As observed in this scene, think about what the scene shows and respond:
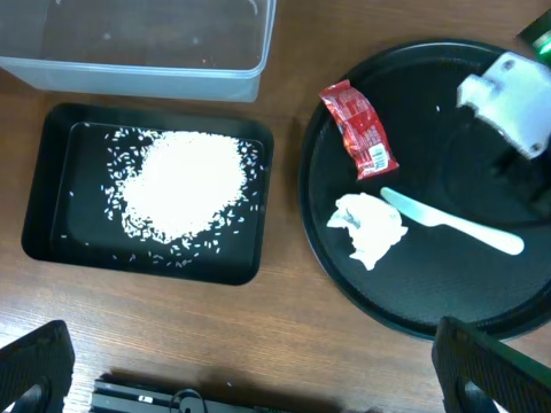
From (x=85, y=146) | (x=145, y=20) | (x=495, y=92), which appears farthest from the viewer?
(x=145, y=20)

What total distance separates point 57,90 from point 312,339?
0.440 metres

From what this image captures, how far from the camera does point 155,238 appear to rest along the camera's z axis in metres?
0.442

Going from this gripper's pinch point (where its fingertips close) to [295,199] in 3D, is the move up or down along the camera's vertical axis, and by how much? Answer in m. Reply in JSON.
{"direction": "up", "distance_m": 0.043}

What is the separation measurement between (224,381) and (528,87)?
404 mm

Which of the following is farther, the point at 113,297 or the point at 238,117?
the point at 238,117

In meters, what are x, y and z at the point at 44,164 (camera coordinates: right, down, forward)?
(-0.271, -0.049, 0.420)

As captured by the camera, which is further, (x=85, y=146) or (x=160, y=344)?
(x=85, y=146)

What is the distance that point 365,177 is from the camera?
456 mm

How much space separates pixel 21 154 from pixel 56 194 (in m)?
0.075

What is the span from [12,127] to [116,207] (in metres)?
0.177

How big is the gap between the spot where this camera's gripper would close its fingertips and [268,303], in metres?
0.350

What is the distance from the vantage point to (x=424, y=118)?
0.471 meters

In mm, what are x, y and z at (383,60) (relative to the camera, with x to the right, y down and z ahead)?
(133, -180, 464)

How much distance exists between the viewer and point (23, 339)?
77 mm

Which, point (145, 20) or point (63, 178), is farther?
point (145, 20)

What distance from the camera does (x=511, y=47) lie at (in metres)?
0.491

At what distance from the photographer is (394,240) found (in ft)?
1.455

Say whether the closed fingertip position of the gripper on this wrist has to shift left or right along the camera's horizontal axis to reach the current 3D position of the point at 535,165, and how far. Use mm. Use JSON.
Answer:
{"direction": "right", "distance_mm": 202}

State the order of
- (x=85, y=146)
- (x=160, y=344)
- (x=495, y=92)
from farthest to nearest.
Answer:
(x=85, y=146) > (x=160, y=344) > (x=495, y=92)

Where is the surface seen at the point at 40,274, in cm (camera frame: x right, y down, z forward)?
(-28.3, 8.2, 43.2)

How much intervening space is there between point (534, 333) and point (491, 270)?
8.4 cm

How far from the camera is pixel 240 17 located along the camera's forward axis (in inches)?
19.18

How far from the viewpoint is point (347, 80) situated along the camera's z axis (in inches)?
17.47

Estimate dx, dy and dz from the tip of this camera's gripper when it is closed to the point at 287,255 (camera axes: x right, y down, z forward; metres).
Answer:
(0.020, 0.024, 0.349)

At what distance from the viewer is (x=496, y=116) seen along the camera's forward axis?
0.966 ft

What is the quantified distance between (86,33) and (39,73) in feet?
0.375
